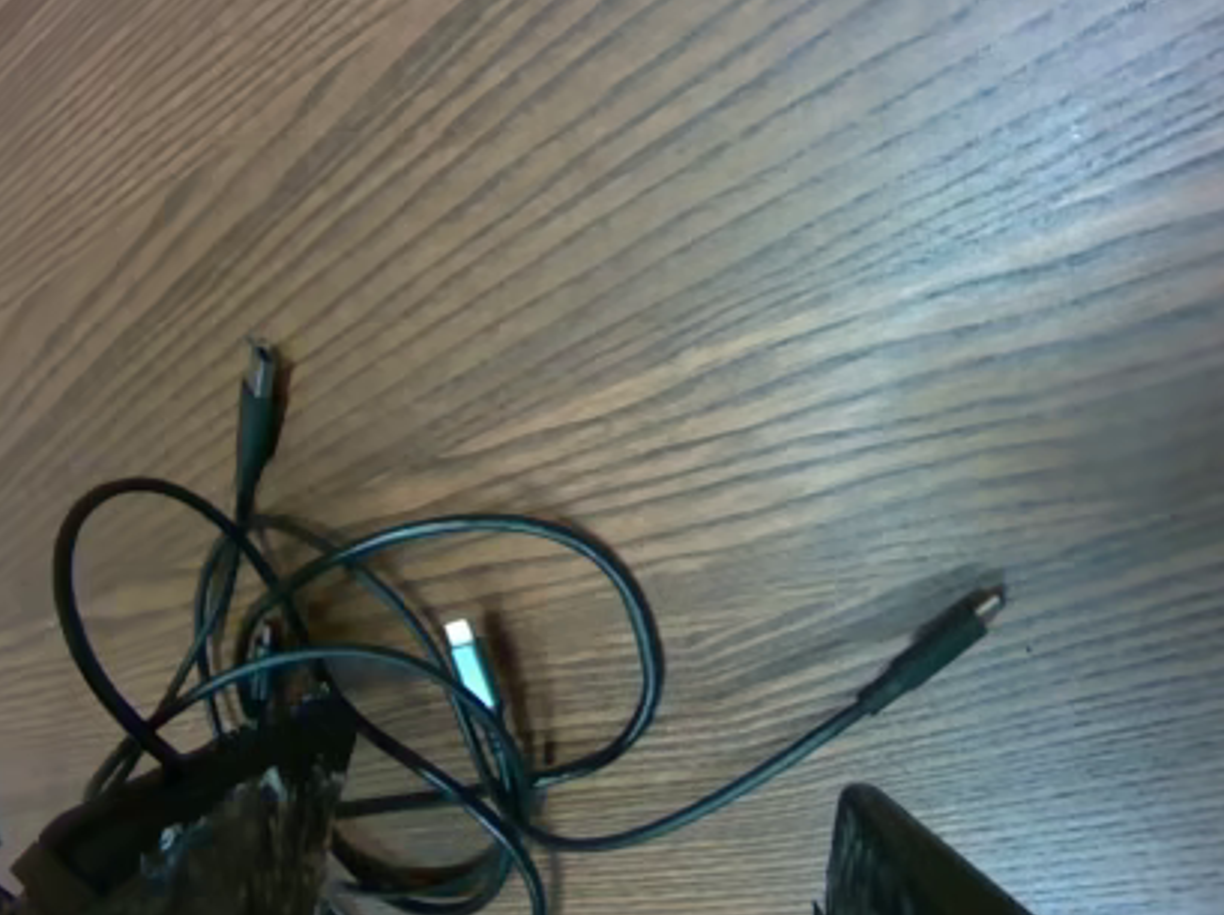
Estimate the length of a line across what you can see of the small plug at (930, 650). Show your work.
True size ≈ 4.7 cm
Opposite edges: (860, 707), (1004, 591)
Apparent size = √((1004 − 860)² + (707 − 591)²) = 185 px
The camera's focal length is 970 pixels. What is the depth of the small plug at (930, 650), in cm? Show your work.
Distance from the camera = focal length × true size ÷ apparent size = 970 × 4.7 ÷ 185 = 24.6 cm
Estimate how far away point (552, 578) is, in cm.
29.0
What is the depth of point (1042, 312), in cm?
21.5
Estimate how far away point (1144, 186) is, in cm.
20.1
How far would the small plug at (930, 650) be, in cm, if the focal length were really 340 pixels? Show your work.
Distance from the camera = focal length × true size ÷ apparent size = 340 × 4.7 ÷ 185 = 8.6 cm
